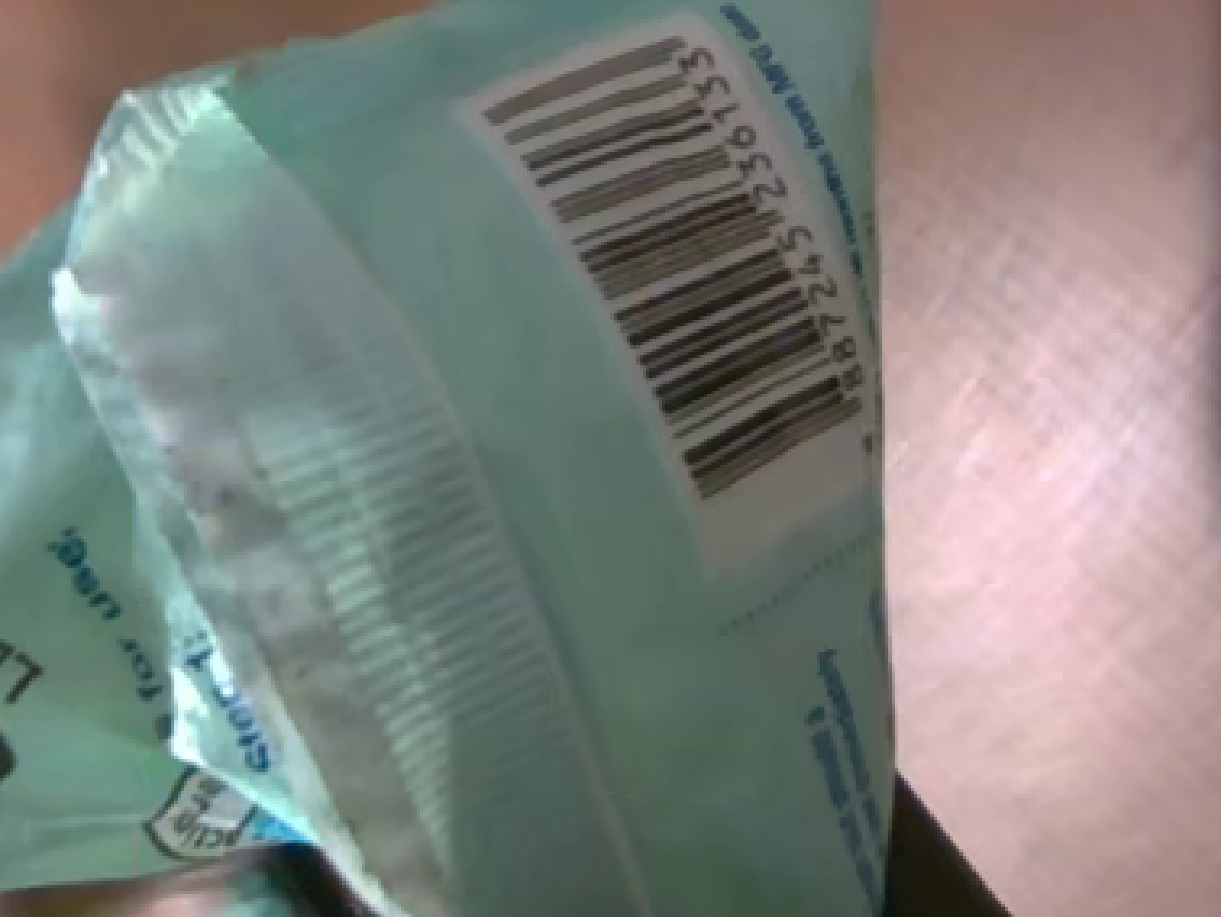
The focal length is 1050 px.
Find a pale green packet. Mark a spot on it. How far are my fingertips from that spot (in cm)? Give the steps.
Where the fingertips would meet: pixel (637, 822), depth ≈ 9.5 cm
Pale green packet: pixel (466, 298), depth ≈ 6.1 cm
Ahead = object depth - fingertip depth = 6.1 - 9.5 = -3.4 cm
Right of the fingertips ≈ -1.0 cm
Down from the fingertips ≈ -4.3 cm
Total distance = √(ahead² + right² + down²) = √((-3.4)² + (-1.0)² + (-4.3)²) = 5.6 cm
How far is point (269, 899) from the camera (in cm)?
38.1
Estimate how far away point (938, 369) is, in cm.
14.5
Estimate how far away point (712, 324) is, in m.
0.065
